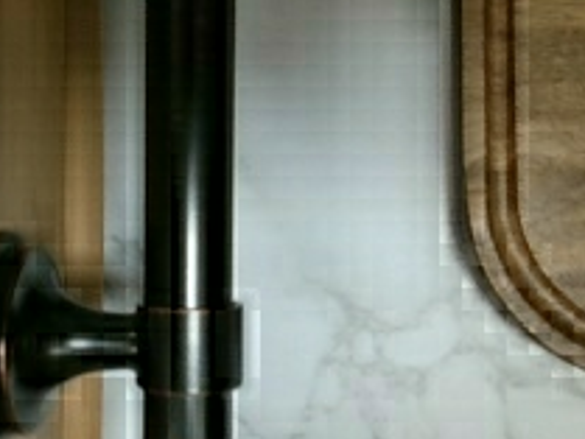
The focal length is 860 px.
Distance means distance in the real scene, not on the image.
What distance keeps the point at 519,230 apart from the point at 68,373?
142 mm

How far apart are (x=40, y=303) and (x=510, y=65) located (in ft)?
0.514

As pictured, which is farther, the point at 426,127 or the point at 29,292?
the point at 426,127

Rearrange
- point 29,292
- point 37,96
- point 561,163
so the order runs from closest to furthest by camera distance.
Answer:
1. point 29,292
2. point 37,96
3. point 561,163

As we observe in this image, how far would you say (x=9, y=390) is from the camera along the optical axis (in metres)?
0.181

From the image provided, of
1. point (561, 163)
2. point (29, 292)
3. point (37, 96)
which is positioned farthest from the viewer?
point (561, 163)

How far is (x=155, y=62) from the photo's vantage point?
0.194 metres

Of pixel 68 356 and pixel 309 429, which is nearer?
pixel 68 356

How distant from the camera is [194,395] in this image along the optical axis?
0.630 feet

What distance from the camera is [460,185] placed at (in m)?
0.280

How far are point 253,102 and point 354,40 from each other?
1.48 inches

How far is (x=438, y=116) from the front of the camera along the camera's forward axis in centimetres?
28.0

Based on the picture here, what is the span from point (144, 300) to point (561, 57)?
0.485 ft

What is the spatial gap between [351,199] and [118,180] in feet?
0.249

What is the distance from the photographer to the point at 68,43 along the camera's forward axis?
0.837 ft

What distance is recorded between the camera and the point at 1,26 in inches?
7.93

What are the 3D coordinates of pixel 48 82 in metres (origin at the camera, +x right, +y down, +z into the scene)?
(-0.069, -0.039, 0.239)

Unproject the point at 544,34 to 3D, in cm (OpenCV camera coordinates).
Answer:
(7.4, -5.5, 26.5)

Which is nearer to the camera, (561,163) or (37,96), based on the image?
(37,96)

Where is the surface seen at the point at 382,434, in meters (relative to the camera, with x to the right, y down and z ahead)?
(0.028, 0.069, 0.284)

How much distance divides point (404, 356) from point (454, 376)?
0.055ft

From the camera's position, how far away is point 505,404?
0.283 meters

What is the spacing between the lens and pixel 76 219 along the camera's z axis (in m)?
0.265
